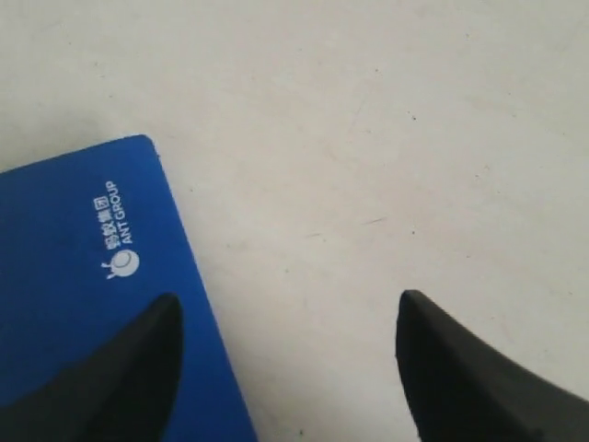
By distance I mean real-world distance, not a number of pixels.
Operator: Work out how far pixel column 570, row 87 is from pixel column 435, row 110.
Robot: Approximately 77 mm.
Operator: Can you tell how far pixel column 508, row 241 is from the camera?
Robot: Approximately 197 mm.
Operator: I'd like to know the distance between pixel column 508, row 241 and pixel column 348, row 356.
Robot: Approximately 87 mm.
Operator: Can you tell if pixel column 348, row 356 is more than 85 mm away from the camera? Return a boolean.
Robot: True
